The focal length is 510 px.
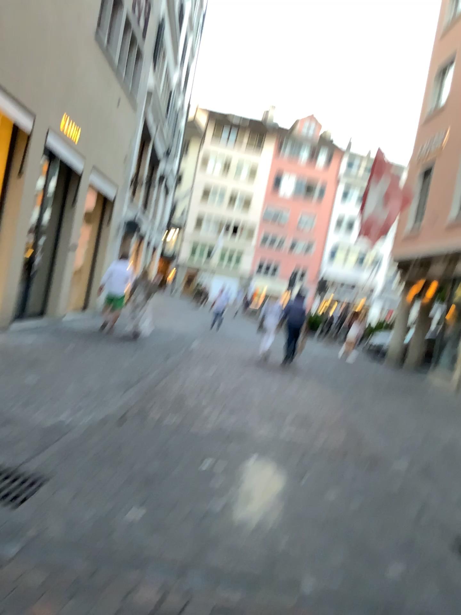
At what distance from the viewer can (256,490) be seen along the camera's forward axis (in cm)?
295

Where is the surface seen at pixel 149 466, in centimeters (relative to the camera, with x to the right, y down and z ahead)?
(-49, 101, 312)

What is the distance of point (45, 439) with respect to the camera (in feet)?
11.4

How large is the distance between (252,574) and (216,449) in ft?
3.95

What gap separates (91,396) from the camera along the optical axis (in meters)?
4.25

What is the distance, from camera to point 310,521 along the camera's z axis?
266 cm

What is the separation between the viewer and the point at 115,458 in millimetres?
3195

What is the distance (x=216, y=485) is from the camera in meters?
2.95

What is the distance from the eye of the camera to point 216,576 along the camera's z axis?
7.52ft

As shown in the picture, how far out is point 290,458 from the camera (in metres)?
3.37

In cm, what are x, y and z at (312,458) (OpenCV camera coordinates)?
(55, 105, 339)

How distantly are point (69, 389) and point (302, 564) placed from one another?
2.67 meters

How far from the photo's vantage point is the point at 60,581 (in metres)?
2.34

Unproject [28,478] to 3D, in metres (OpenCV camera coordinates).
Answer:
(-1.14, 1.01, 2.90)
